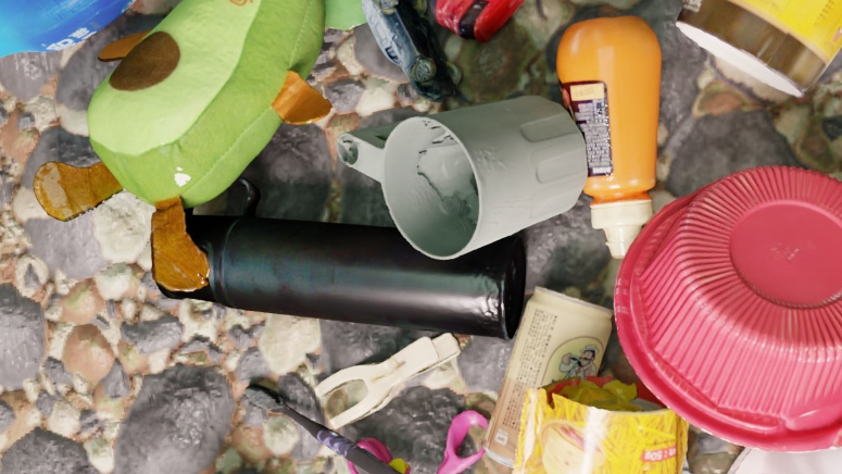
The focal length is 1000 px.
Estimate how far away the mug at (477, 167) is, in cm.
62.3
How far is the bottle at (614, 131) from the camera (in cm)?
64.3
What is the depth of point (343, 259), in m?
0.634
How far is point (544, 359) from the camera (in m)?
0.627
